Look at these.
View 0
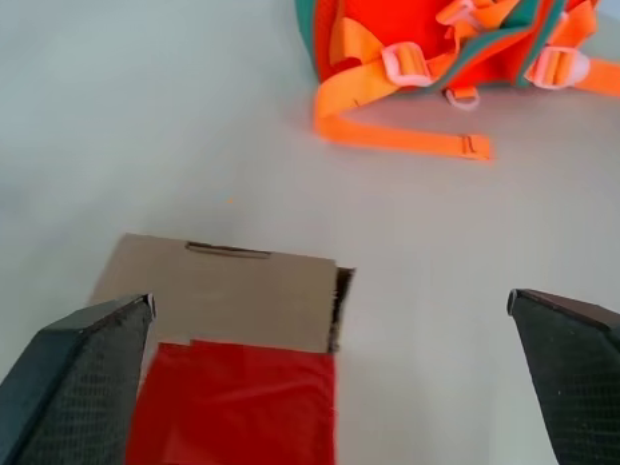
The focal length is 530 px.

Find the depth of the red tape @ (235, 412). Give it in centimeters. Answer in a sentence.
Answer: Relative to the camera, the red tape @ (235, 412) sits at a depth of 15.8 centimetres.
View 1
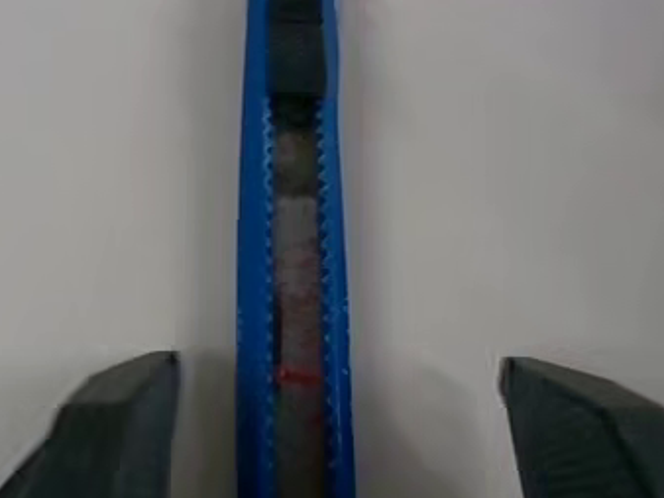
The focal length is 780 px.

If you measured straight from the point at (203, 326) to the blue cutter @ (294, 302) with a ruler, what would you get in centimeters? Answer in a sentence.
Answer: The estimated distance from the blue cutter @ (294, 302) to the point at (203, 326) is 1.3 centimetres.
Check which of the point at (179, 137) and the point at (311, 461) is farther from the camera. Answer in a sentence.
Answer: Between the point at (311, 461) and the point at (179, 137), the one that lies farther from the camera is the point at (179, 137).
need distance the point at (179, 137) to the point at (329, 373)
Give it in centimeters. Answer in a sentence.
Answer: The segment joining the point at (179, 137) and the point at (329, 373) has a length of 4.7 centimetres.
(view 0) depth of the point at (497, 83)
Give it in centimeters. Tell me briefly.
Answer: The depth of the point at (497, 83) is 44.3 centimetres.
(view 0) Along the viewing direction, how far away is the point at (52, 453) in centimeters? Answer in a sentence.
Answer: The distance from the camera to the point at (52, 453) is 6.0 centimetres.
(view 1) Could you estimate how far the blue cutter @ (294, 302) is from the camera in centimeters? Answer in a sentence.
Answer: From the lens, the blue cutter @ (294, 302) is about 10.7 centimetres away.
